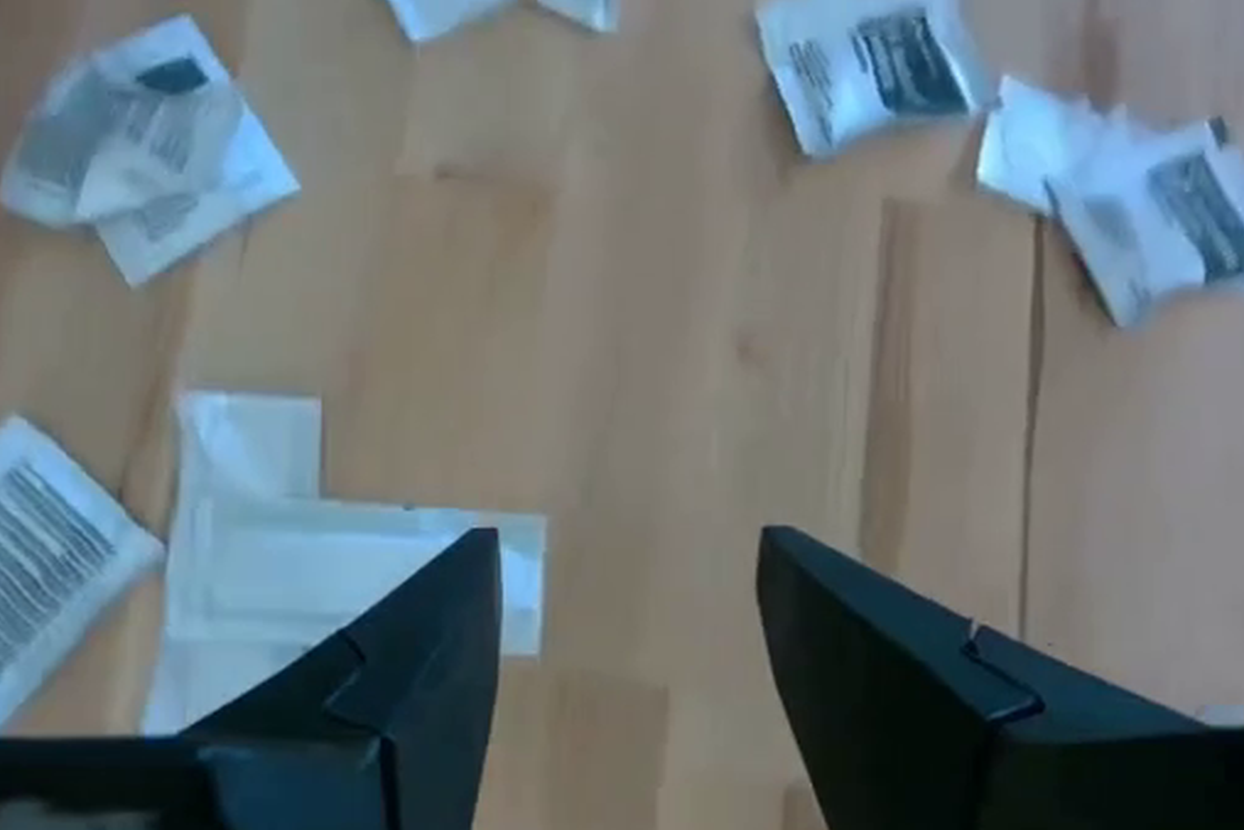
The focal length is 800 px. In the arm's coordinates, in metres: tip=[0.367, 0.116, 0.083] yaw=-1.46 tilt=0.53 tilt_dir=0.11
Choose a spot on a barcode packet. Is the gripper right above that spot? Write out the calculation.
Barcode packet: pixel (1, 568)
Going straight down, the gripper lands at: (614, 573)
Gap right in the image ≈ -0.147 m
Gap up in the image ≈ -0.001 m
Image right, in the arm's axes = (cos(yaw), sin(yaw)) = (cos(-1.46), sin(-1.46)) = (0.111, -0.994)
Image up, in the arm's axes = (-sin(yaw), cos(yaw)) = (0.994, 0.111)
Move = gap right × image right + gap up × image up = -0.147 × (0.111, -0.994) + (-0.001) × (0.994, 0.111) = (-0.017, 0.146) m
Goal = tip + move = (0.367, 0.116) + (-0.017, 0.146) = (0.350, 0.262) m
Length of the move = √((-0.017)² + 0.146²) = 0.147 m
Lined up (within 0.02 m)? 0.147 ≥ 0.02, so no
